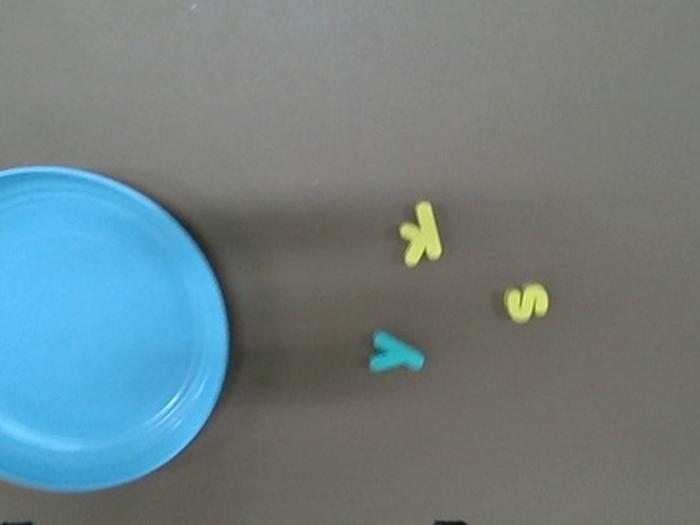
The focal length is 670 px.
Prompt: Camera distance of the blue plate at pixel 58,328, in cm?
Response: 38.7 cm

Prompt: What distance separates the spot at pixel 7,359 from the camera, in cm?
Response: 38.7 cm

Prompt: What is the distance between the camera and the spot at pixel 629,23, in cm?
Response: 39.2 cm

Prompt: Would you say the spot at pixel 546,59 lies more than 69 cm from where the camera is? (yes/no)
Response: no

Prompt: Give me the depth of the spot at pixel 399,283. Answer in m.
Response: 0.411 m

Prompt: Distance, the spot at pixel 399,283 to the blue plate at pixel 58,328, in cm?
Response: 20.8 cm

